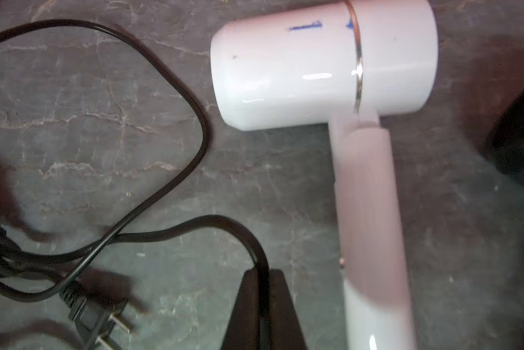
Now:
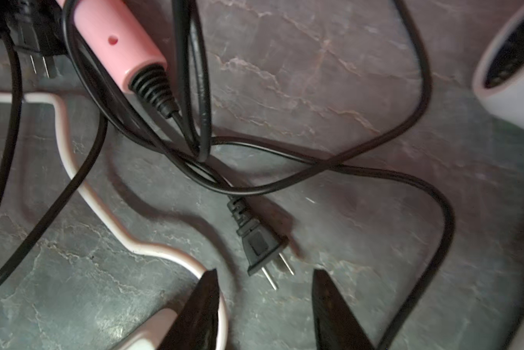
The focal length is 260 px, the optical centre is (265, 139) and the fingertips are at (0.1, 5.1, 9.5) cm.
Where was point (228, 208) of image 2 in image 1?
[62, 299]
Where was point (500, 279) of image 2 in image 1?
[308, 243]
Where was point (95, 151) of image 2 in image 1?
out of view
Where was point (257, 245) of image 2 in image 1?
[88, 322]
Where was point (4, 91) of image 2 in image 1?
out of view
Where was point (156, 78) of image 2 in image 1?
out of view
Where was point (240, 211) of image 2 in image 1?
[69, 297]
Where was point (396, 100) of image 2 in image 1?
[188, 138]
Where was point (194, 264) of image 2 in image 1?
out of view
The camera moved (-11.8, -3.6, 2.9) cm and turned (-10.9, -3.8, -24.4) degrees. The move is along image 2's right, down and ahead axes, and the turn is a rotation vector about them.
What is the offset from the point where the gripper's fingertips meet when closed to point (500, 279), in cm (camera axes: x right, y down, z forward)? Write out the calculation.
In image 1: (308, 243)
Lens distortion: small
With the camera's turn undone = (308, 243) rotated by (10.9, 3.8, 24.4) degrees = (288, 202)
Disparity in x = 288 - 500 = -212 px
Pixels from centre = 288 - 265 = 23 px
Depth = (focal length · move right - pixels from centre · move ahead) / disparity = (260 · (-11.8) - 23 · 2.9) / (-212) = (-3068 - 66.7) / (-212) = -3134.7 / (-212) = 14.8 cm
Right of the camera ≈ 13.4 cm
Down from the camera ≈ 7.4 cm
Offset = (right, down, depth) - fingertips = (13.4, 7.4, 14.8) - (0.1, 5.1, 9.5) = (13.3, 2.3, 5.3) cm
Between the fingers? no
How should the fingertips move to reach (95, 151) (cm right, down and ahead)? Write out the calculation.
In image 1: out of view, so can't triangulate
Depth ≈ 16.2 cm
Right of the camera = (x - centre x) · depth / focal length = (95 - 265) · 16.2 / 260 = -10.6 cm
Down from the camera = (y - centre y) · depth / focal length = (151 - 139) · 16.2 / 260 = 0.7 cm
Offset = (right, down, depth) - fingertips = (-10.6, 0.7, 16.2) - (0.1, 5.1, 9.5) = (-10.7, -4.4, 6.7) cm
Between the fingers? no
